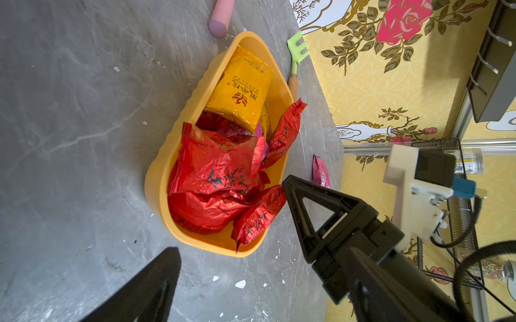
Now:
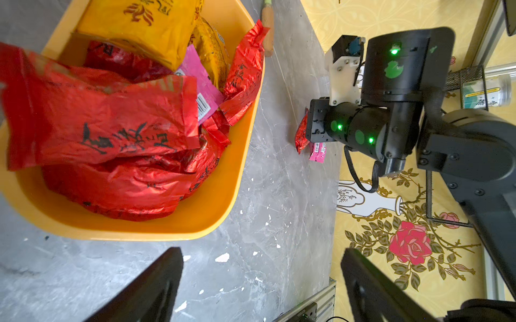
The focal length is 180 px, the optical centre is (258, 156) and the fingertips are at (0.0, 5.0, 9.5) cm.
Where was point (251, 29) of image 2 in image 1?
[294, 103]
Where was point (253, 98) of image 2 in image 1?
[287, 149]
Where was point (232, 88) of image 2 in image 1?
[278, 143]
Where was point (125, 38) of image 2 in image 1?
[231, 113]
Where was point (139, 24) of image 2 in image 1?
[239, 105]
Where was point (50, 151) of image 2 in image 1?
[188, 184]
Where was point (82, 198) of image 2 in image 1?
[181, 216]
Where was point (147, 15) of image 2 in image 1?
[244, 100]
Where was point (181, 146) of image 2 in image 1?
[249, 184]
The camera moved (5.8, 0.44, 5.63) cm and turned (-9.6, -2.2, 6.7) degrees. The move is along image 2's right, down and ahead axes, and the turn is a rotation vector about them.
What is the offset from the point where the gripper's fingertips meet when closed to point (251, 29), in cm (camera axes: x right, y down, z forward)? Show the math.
In image 1: (294, 103)
Lens distortion: small
Without the rotation = (294, 103) rotated by (9.6, 2.2, -6.7) degrees = (295, 63)
Parallax in x = 295 − 251 = 44 px
Pixels from centre = 295 − 258 = 37 px
Depth = (focal length × move right − pixels from centre × move ahead) / parallax = (180 × 5.8 − 37 × 5.63) / 44 = (1044 − 208.31) / 44 = 835.69 / 44 = 19.0 cm
Right of the camera ≈ -0.7 cm
Down from the camera ≈ -12.6 cm
Offset = (right, down, depth) − fingertips = (-0.7, -12.6, 19.0) − (0.0, 5.0, 9.5) = (-0.7, -17.6, 9.5) cm
If I closed now, would that point be between the fingertips? no
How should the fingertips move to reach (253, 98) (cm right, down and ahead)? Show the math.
In image 1: (287, 149)
Lens distortion: small
Without the rotation = (287, 149) rotated by (9.6, 2.2, -6.7) degrees = (292, 114)
Parallax in x = 292 − 253 = 39 px
Pixels from centre = 292 − 258 = 34 px
Depth = (focal length × move right − pixels from centre × move ahead) / parallax = (180 × 5.8 − 34 × 5.63) / 39 = (1044 − 191.42) / 39 = 852.58 / 39 = 21.9 cm
Right of the camera ≈ -0.7 cm
Down from the camera ≈ -6.5 cm
Offset = (right, down, depth) − fingertips = (-0.7, -6.5, 21.9) − (0.0, 5.0, 9.5) = (-0.7, -11.5, 12.4) cm
If I closed now, would that point be between the fingertips? no
